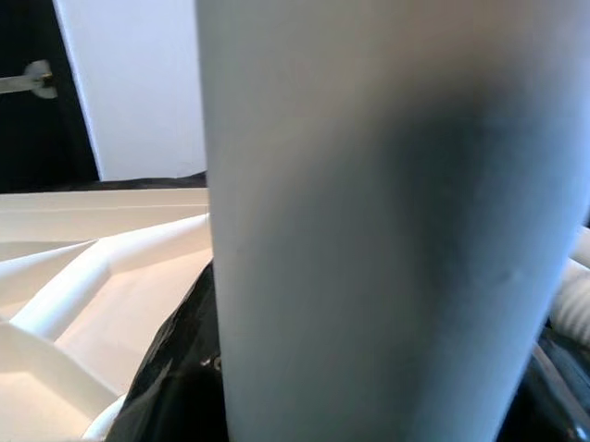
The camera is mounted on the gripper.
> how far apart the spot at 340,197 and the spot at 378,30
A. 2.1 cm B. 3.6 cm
A.
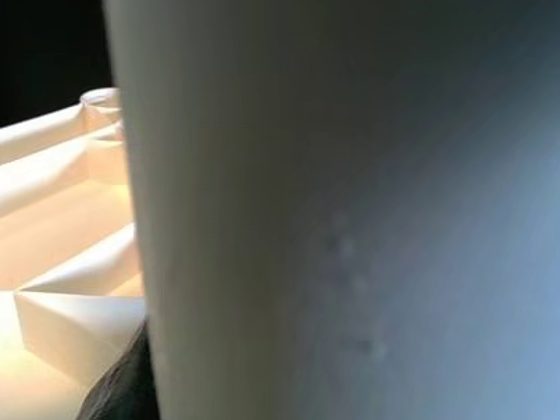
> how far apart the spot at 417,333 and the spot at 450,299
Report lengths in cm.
0.5 cm.
